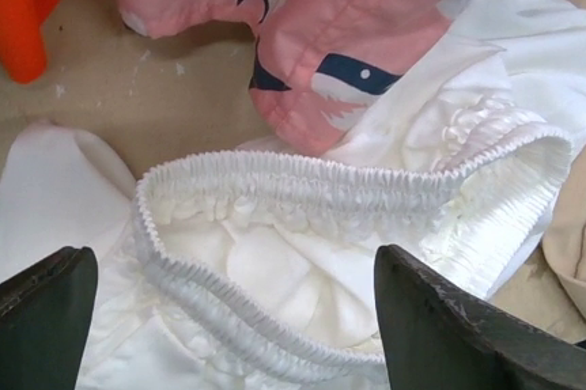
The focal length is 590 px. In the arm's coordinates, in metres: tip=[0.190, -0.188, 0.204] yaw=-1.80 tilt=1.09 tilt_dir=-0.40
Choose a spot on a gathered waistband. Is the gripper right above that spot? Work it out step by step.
Gathered waistband: at (333, 189)
Spot straight below the gripper: (168, 274)
Offset right in the picture ≈ 0.068 m
Offset up in the picture ≈ 0.037 m
Picture right, in the arm's axes = (cos(yaw), sin(yaw)) = (cos(-1.80), sin(-1.80)) = (-0.227, -0.974)
Picture up, in the arm's axes = (-sin(yaw), cos(yaw)) = (0.974, -0.227)
Move = offset right × picture right + offset up × picture up = 0.068 × (-0.227, -0.974) + 0.037 × (0.974, -0.227) = (0.021, -0.075) m
Target = tip + move = (0.190, -0.188) + (0.021, -0.075) = (0.211, -0.263) m
Length of the move = √(0.021² + (-0.075)²) = 0.078 m
Lined up (within 0.02 m)? 0.078 ≥ 0.02, so no
